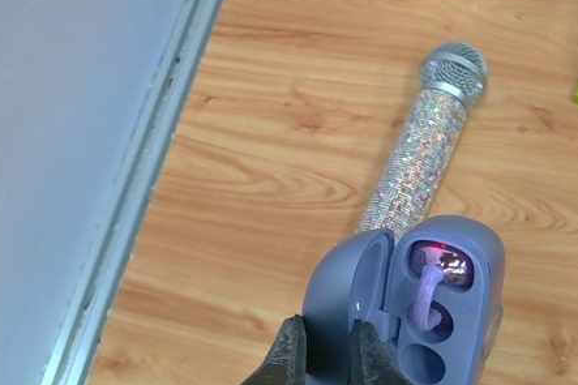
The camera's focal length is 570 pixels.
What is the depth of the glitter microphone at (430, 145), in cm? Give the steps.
Real size ≈ 4.1 cm
Edges: (401, 133), (452, 155)
Apparent size = sqrt((452 - 401)^2 + (155 - 133)^2) = 56 px
Distance from the camera = focal length * real size / apparent size = 570 * 4.1 / 56 = 41.7 cm
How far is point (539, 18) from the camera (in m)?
0.464
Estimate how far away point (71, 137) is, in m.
0.432
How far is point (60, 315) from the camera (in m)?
0.446
